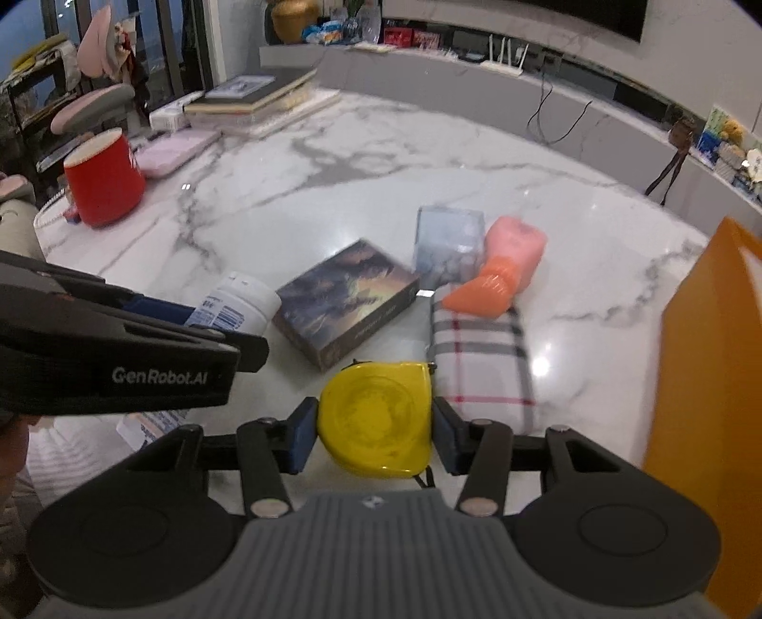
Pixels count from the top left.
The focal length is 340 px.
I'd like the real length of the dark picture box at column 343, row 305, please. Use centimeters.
~8.4 cm.
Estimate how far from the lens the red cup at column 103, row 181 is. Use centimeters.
~23.7 cm.
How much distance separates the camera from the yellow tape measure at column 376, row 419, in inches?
~4.6 in.
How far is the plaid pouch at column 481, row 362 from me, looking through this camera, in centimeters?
~17.5 cm.
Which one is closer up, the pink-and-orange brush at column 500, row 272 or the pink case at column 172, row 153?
The pink-and-orange brush.
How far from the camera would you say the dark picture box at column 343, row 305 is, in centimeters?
~19.9 cm.
